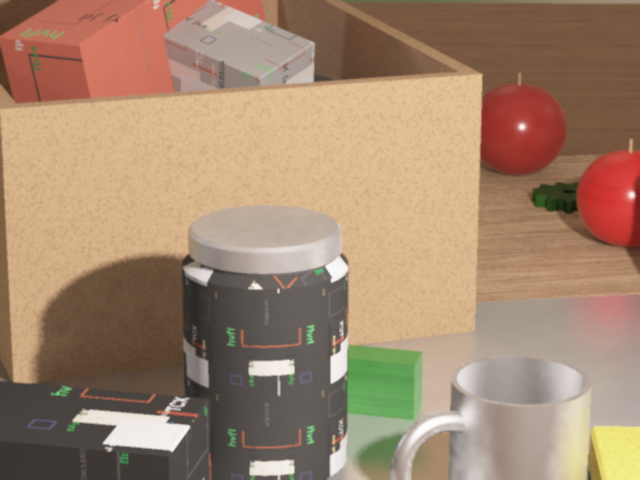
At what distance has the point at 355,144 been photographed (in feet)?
3.847

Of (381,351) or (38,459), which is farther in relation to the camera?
(381,351)

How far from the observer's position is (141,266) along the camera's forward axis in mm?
1150

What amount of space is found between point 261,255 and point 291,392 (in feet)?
0.246

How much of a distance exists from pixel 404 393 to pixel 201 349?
15.8 centimetres

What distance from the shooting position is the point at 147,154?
3.711 ft

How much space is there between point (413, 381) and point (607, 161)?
367mm

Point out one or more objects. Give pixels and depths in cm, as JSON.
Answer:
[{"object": "jar", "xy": [268, 340], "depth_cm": 96.8}]

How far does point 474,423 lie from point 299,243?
0.432 feet

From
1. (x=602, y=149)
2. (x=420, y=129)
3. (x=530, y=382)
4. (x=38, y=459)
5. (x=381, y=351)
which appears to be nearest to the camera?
(x=38, y=459)

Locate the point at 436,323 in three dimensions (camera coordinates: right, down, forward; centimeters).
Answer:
(7.5, 5.4, 122.7)

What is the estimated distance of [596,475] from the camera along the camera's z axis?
97.7cm

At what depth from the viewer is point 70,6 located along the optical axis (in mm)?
1257

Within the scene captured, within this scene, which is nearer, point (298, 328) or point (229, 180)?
point (298, 328)

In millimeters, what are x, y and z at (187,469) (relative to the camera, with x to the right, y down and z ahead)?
(-63, 110, 912)

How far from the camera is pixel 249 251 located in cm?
95.8

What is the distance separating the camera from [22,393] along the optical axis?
3.111 feet

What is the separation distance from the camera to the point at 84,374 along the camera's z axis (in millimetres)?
1158
